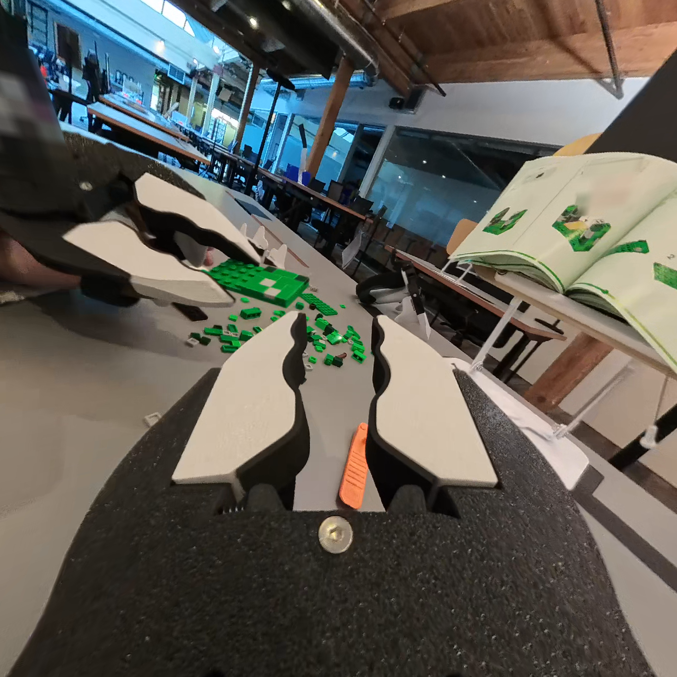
(1) what's the real distance the spot at (x=170, y=298) to the spot at (x=614, y=425)
Solution: 395.4 cm
(2) Camera distance of the spot at (x=652, y=470)?
Solution: 261.2 cm
(3) Let me know the depth of the spot at (x=311, y=427).
Solution: 22.5 cm
(4) Tell me the distance from the viewpoint to the spot at (x=63, y=379).
Solution: 17.2 cm
(5) how far away is the spot at (x=6, y=388) from the camera in this shot
Solution: 15.4 cm
(6) How far into the scene is the spot at (x=614, y=425), counting from the camera?
Solution: 280.2 cm
(7) Quick one: depth of the spot at (x=473, y=90)?
Solution: 409.7 cm
